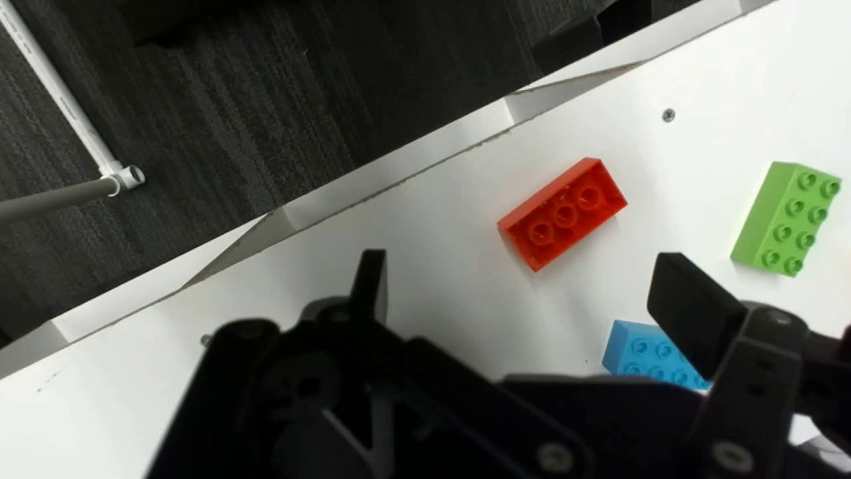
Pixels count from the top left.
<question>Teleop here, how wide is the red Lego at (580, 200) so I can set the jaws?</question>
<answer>From the image, the width of the red Lego at (580, 200) is estimated at 36 mm.</answer>
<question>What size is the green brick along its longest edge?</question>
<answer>End to end, the green brick spans about 62 mm.</answer>
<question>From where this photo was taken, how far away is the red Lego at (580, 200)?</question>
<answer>The camera is separated from the red Lego at (580, 200) by 276 mm.</answer>
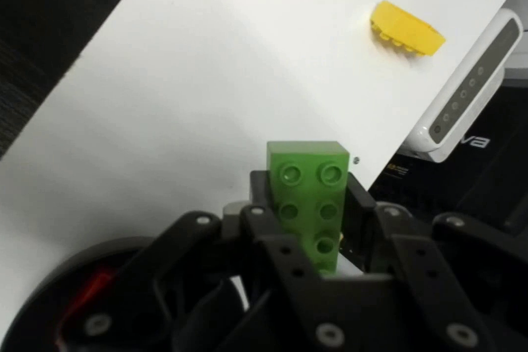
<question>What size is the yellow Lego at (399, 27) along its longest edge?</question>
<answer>End to end, the yellow Lego at (399, 27) spans about 72 mm.</answer>
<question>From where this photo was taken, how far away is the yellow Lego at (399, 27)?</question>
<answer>The camera is separated from the yellow Lego at (399, 27) by 325 mm.</answer>
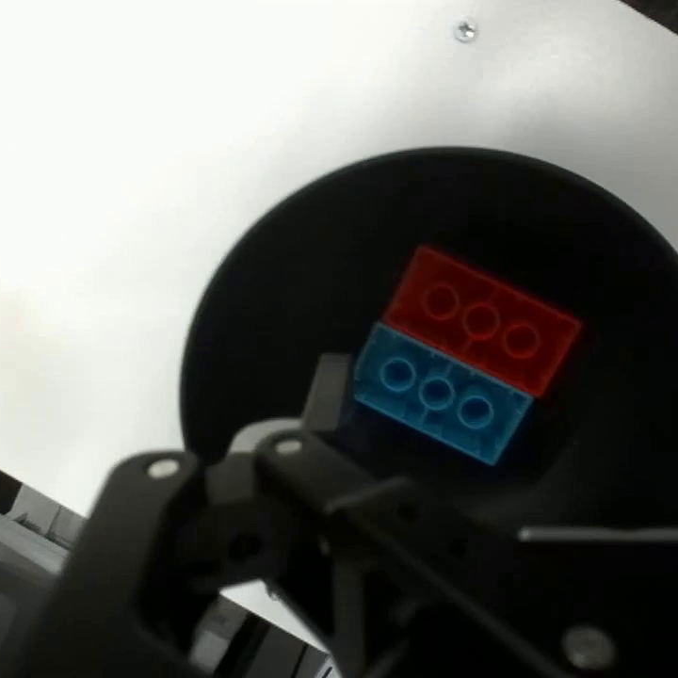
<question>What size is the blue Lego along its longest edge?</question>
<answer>End to end, the blue Lego spans about 63 mm.</answer>
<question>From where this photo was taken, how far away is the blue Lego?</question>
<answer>The camera is separated from the blue Lego by 256 mm.</answer>
